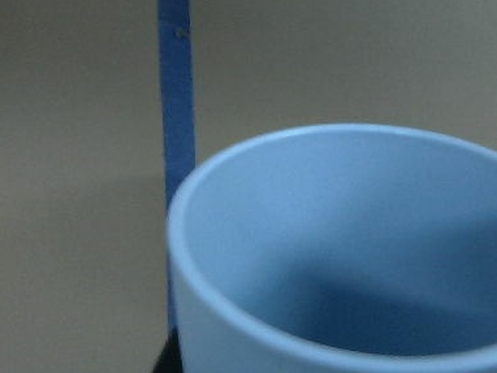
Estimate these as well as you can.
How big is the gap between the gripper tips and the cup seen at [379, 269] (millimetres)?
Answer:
My estimate: 25 millimetres.
